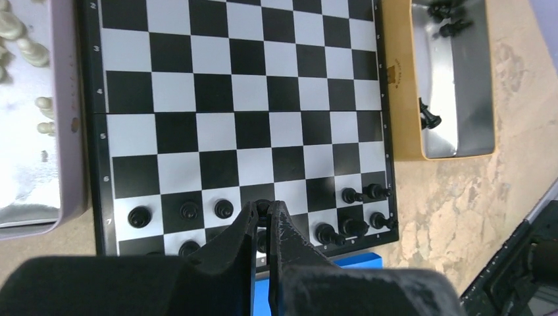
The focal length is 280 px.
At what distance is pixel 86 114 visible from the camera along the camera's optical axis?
0.20m

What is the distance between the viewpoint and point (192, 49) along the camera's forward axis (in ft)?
0.76

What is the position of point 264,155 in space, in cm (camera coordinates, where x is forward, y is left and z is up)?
(25.1, 1.7, 0.4)

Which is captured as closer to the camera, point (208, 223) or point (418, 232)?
point (208, 223)

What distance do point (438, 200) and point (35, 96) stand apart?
1.356 feet

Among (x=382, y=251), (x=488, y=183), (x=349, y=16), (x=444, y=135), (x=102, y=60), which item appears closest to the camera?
(x=102, y=60)

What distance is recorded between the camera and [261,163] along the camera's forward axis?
25.0cm

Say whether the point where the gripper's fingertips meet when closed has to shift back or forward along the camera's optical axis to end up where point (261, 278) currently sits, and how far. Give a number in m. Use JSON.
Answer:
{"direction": "back", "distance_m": 0.107}

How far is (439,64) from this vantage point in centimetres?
35.1

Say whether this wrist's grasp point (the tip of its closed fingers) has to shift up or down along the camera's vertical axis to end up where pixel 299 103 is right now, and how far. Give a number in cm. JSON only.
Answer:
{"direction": "up", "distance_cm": 7.9}

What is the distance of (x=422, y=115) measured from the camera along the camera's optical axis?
335 millimetres

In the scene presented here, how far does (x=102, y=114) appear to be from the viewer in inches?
8.13

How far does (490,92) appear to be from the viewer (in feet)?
1.05

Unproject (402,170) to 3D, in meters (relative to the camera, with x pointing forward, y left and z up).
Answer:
(0.330, -0.139, -0.012)

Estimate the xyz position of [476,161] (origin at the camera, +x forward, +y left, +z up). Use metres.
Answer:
(0.378, -0.261, -0.001)

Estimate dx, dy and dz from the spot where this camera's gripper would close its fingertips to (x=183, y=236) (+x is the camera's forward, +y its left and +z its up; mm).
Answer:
(77, 72, -35)

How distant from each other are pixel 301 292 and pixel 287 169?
0.23m

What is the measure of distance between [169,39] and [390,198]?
0.850 feet

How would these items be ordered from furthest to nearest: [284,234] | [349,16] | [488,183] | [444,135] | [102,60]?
1. [488,183]
2. [444,135]
3. [349,16]
4. [102,60]
5. [284,234]

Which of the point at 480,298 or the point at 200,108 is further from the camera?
the point at 480,298

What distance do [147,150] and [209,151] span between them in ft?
0.15

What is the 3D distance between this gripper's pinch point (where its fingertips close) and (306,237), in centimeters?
12.9

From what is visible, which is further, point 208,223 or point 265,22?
point 265,22

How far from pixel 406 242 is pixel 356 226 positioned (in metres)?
0.10

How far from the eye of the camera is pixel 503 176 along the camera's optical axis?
39.7 centimetres

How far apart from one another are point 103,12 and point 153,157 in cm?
11.3

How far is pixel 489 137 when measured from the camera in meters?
0.32
